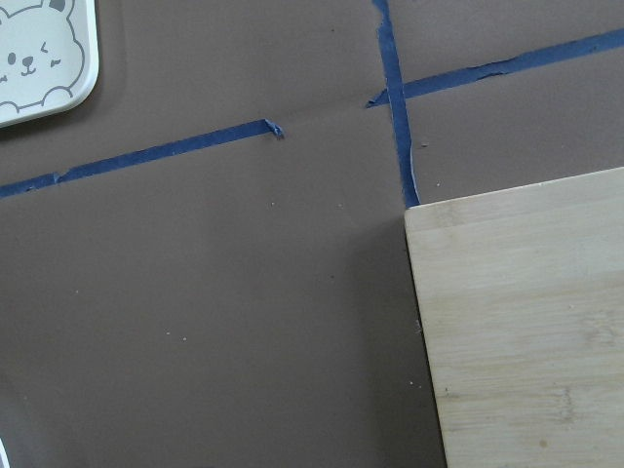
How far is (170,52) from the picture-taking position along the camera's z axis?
337 mm

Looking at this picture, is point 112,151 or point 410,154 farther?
point 112,151

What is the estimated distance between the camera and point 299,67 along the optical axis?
0.308m

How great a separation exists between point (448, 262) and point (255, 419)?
0.167m

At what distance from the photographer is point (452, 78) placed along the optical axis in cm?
28.0

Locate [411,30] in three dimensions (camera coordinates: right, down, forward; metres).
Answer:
(0.063, -0.129, 0.288)

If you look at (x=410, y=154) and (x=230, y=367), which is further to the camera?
(x=230, y=367)

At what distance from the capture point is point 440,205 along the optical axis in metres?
0.262

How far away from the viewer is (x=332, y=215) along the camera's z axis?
0.297 m

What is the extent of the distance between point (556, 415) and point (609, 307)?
0.064m

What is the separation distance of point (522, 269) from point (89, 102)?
0.334m

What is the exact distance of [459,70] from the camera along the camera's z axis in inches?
10.98

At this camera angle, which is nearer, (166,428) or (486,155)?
(486,155)

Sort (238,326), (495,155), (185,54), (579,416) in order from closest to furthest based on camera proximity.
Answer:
1. (579,416)
2. (495,155)
3. (238,326)
4. (185,54)

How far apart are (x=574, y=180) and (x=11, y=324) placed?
1.381ft

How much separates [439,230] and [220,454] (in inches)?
8.38

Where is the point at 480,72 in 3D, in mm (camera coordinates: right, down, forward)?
(102, -98, 276)

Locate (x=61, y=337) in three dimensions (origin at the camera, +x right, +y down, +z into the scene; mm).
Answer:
(-197, 83, 353)

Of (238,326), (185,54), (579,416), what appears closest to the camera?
(579,416)

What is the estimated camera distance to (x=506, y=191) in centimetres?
25.3

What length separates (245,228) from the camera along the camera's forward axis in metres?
0.314

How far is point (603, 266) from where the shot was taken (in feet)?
0.781

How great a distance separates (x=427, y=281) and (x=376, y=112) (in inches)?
4.45
